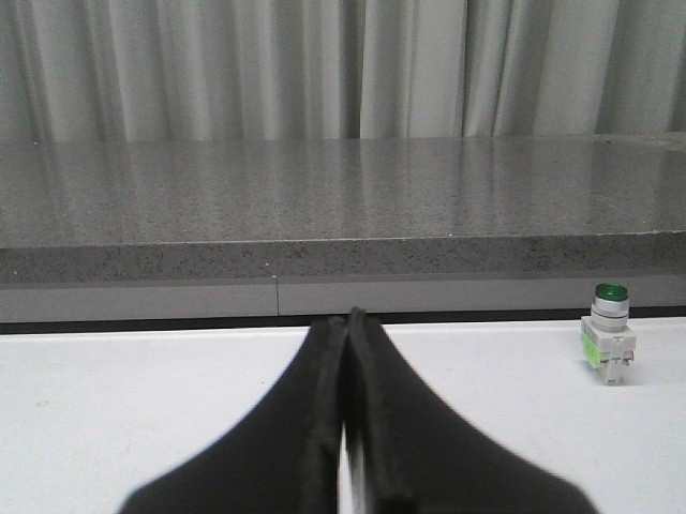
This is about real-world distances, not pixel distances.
- range the spot at column 521, row 216 to the spot at column 473, row 409: 23.4 cm
- distance the spot at column 541, row 268 to the spot at column 622, row 137: 63.0 cm
- camera-to-spot at column 521, row 216 distance: 56.8 cm
- camera depth of the spot at column 473, row 409: 42.0 cm
